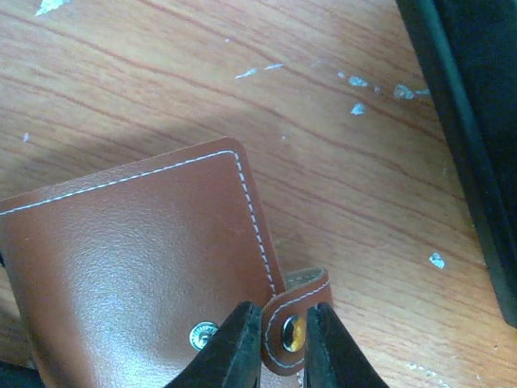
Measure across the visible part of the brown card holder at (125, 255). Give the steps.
Real span: about 7.7 cm
Opposite edges: (31, 344), (280, 273)
Apparent span = sqrt((280 - 31)^2 + (344 - 273)^2) = 259 px
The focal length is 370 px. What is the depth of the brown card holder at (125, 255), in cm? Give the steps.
Distance = focal length * real span / apparent span = 370 * 7.7 / 259 = 11.0 cm
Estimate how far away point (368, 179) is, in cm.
12.6
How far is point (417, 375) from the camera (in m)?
0.13
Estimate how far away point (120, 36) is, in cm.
11.5
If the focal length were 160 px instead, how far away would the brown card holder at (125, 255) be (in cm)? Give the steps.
Distance = focal length * real span / apparent span = 160 * 7.7 / 259 = 4.8 cm
